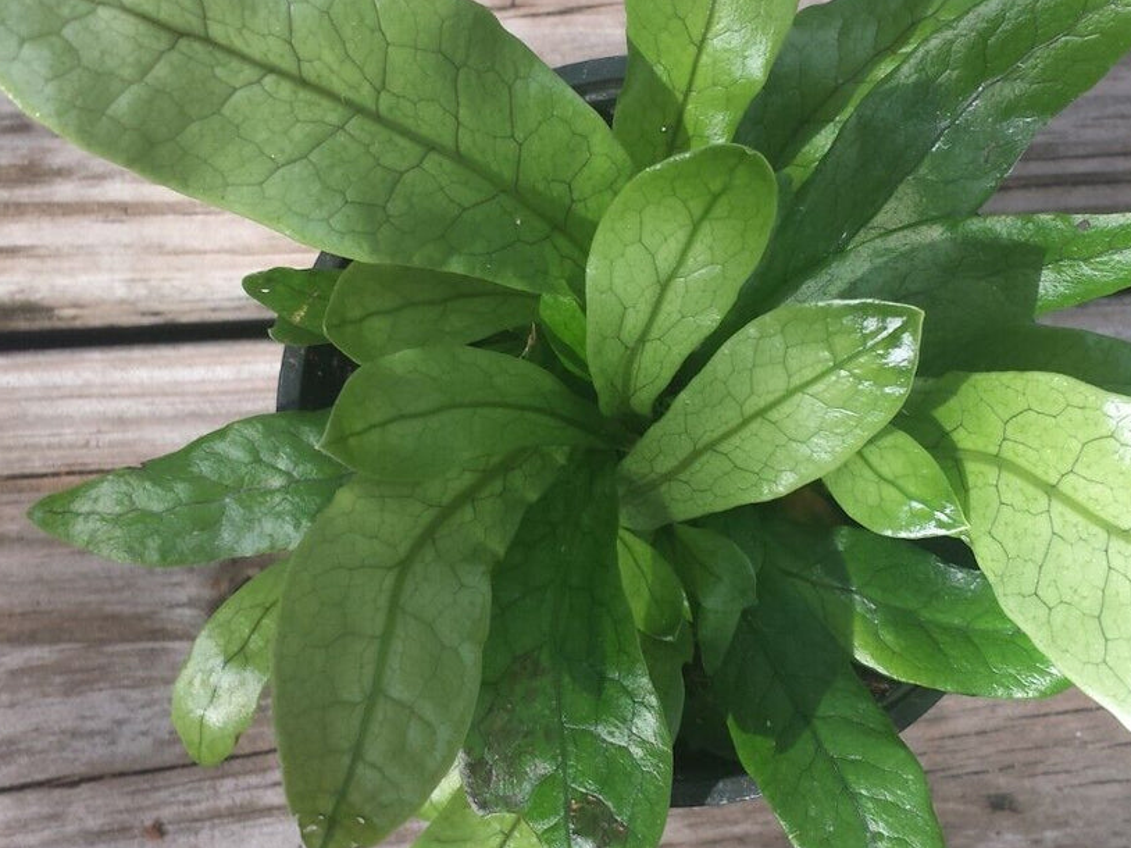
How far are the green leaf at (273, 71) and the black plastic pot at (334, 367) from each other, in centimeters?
That's roughly 8.8 cm.
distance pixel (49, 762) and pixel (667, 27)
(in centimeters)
It comes to 20.9 cm.
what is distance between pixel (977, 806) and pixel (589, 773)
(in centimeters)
It comes to 14.5 cm.
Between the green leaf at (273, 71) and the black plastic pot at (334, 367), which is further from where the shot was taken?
The black plastic pot is the more distant one.
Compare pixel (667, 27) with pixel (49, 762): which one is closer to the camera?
That's pixel (667, 27).
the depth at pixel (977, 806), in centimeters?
Its depth is about 38.4 cm.
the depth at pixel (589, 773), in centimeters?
26.6 cm or so.
